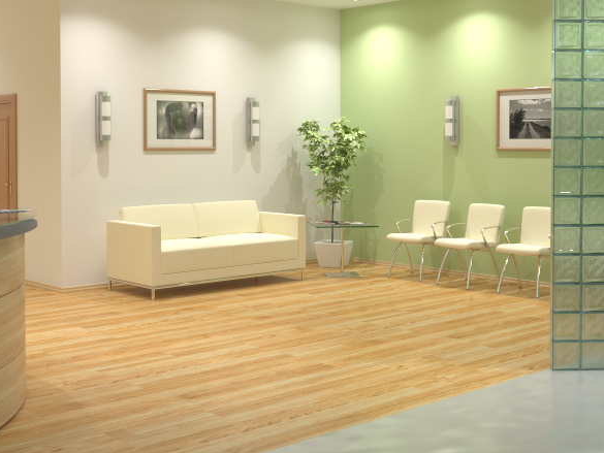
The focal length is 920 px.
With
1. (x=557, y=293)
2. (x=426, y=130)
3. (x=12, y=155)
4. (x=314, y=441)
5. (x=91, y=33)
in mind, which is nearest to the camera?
(x=314, y=441)

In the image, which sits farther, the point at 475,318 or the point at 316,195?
the point at 316,195

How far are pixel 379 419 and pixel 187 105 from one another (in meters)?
6.07

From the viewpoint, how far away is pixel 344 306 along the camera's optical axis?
882 cm

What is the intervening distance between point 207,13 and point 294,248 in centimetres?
294

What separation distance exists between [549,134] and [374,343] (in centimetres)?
386

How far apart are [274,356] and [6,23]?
5750 mm

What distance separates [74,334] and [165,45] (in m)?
4.02

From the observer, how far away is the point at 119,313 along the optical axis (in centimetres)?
849

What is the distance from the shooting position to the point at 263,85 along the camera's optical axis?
11.3m

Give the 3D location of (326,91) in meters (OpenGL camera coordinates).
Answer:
(0.33, 1.79, -12.00)

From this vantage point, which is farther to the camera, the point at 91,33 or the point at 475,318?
the point at 91,33

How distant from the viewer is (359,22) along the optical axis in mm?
11835

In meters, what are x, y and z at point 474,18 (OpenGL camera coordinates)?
(2.00, 2.41, -10.49)

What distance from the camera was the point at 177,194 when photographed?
10521 mm

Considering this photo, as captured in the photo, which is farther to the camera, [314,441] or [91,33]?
[91,33]

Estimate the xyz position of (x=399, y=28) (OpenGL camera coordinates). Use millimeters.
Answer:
(1216, 2481, -11340)

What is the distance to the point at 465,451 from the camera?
4.74 metres

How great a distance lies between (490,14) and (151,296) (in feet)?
16.2

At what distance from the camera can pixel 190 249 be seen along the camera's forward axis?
941 cm

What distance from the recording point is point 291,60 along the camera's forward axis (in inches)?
455

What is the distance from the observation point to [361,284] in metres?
10.2

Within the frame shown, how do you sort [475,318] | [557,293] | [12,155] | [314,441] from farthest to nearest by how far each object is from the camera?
[12,155], [475,318], [557,293], [314,441]
